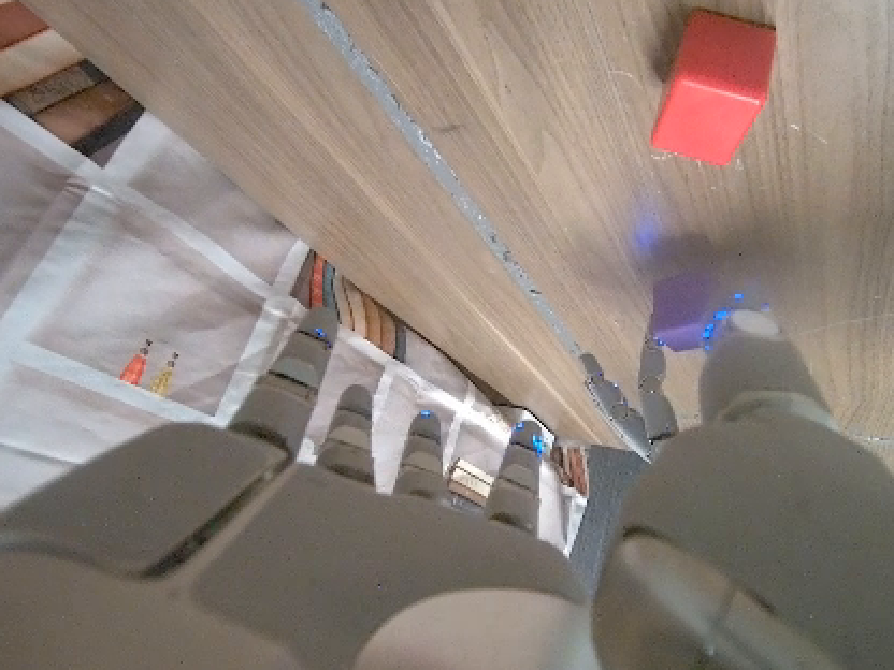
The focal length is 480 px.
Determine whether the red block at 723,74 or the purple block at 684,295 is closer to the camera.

red block

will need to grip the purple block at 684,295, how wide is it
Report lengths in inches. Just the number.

1.5

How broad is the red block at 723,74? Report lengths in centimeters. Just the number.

4.2

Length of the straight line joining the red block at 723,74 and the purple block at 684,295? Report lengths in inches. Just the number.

6.3

